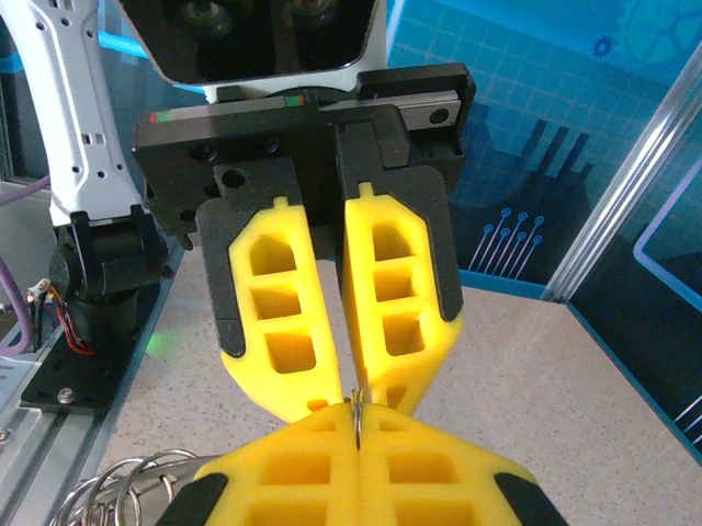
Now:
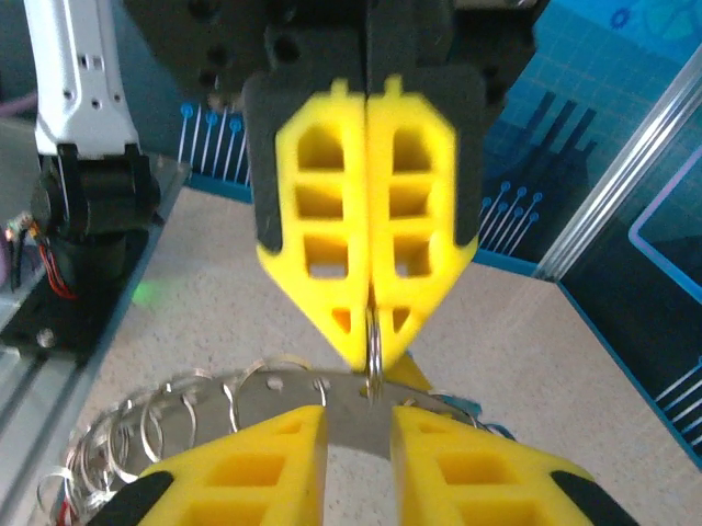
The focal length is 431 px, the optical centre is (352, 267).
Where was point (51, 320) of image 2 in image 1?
[69, 377]
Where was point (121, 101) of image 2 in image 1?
[123, 169]
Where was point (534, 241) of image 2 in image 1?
[540, 263]
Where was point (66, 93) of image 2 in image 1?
[74, 168]
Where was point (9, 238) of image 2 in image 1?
[30, 301]
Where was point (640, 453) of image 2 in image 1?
[659, 478]
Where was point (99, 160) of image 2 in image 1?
[108, 224]
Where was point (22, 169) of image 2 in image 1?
[43, 229]
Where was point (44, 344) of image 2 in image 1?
[64, 401]
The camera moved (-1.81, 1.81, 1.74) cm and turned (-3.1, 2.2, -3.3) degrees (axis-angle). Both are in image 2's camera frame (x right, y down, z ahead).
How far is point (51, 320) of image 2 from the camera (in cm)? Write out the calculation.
In image 1: (69, 377)
Lens distortion: small
Without the rotation = (69, 377) rotated by (3.1, -2.2, 3.3) degrees = (43, 338)
Parallax in y = 338 - 320 = 18 px
Pixels from centre = 338 - 267 = 71 px
Depth = (focal length * move down - pixels from centre * move ahead) / parallax = (431 * 1.81 - 71 * 1.74) / 18 = (780.11 - 123.54) / 18 = 656.57 / 18 = 36.5 cm
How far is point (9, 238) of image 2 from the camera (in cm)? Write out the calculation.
In image 1: (30, 301)
Lens distortion: small
Without the rotation = (30, 301) rotated by (3.1, -2.2, 3.3) degrees = (3, 259)
Parallax in y = 259 - 238 = 21 px
Pixels from centre = 259 - 267 = -8 px
Depth = (focal length * move down - pixels from centre * move ahead) / parallax = (431 * 1.81 - (-8) * 1.74) / 21 = (780.11 - (-13.92)) / 21 = 794.03 / 21 = 37.8 cm
